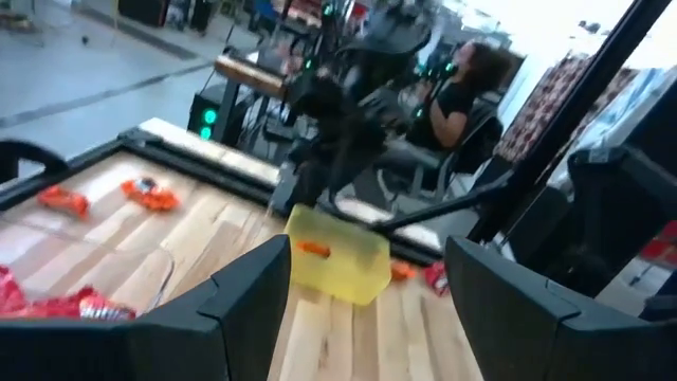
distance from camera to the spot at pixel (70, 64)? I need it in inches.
115.8 in.

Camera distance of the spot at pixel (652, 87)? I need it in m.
2.184 m.

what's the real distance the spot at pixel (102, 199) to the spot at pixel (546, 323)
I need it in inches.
24.7 in.

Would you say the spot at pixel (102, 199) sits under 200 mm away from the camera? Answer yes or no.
No.

